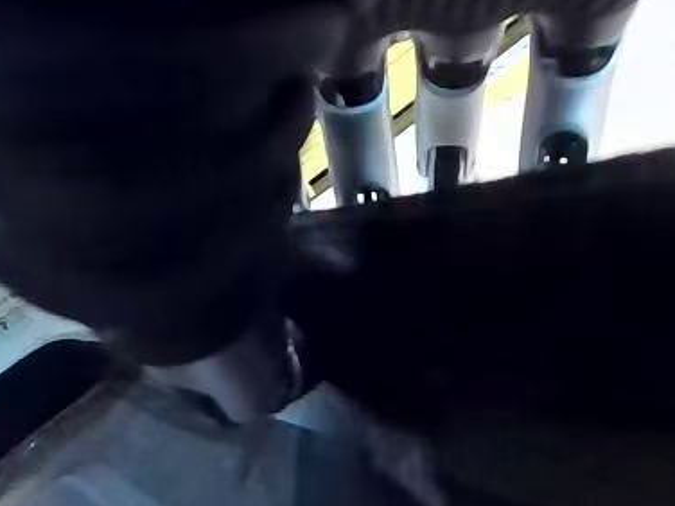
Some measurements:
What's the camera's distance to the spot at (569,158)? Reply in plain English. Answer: Its depth is about 110 millimetres.
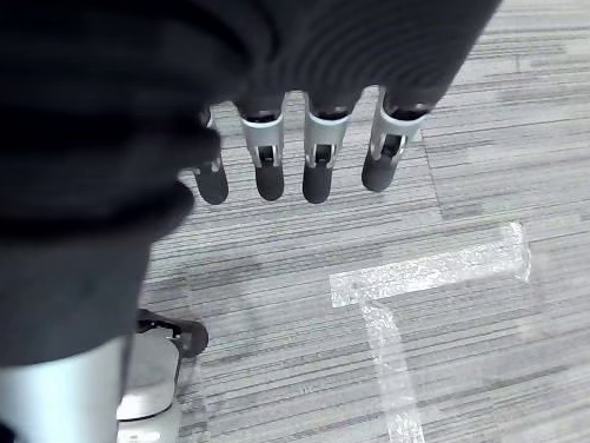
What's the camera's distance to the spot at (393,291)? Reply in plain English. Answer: Its depth is about 627 millimetres.
